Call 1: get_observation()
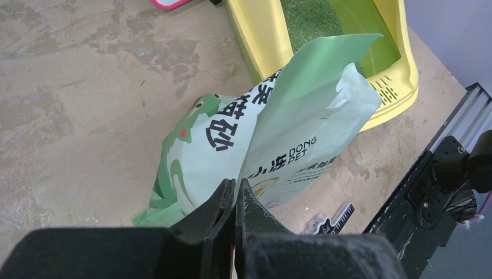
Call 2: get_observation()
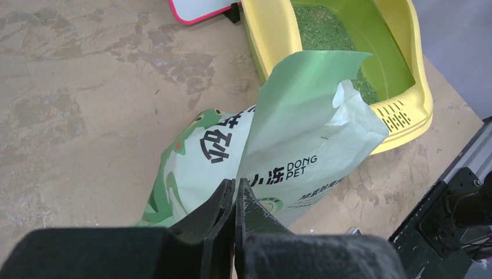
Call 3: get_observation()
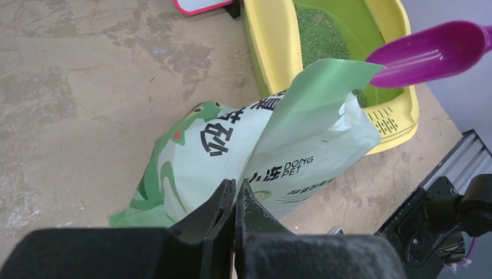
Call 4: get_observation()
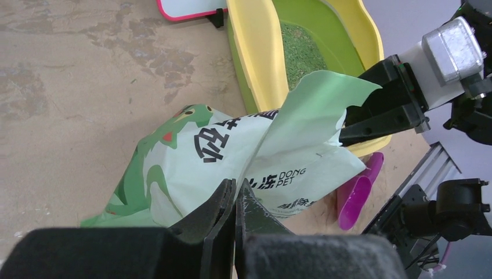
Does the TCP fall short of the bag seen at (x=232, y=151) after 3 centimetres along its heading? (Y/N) Y
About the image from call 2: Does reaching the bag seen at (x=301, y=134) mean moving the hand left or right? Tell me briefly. Right, no doubt.
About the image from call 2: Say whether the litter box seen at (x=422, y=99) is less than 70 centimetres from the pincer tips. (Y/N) Y
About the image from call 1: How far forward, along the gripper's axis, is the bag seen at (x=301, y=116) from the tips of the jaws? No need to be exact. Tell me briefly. 4 centimetres or so.
